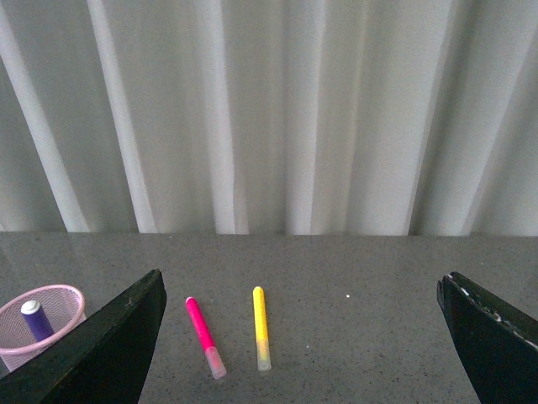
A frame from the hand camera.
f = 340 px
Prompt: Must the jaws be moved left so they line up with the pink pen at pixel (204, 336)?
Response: Yes

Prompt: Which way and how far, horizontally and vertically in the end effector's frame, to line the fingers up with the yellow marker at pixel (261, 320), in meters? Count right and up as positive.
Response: [-0.020, -0.280]

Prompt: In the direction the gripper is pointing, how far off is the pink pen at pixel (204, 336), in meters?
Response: 0.207

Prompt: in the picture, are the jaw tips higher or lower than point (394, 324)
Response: Higher

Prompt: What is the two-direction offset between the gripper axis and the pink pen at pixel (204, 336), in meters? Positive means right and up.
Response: [-0.090, -0.284]

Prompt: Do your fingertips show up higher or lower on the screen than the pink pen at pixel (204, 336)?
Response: Higher

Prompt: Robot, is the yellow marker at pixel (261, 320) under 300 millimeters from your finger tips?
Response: No

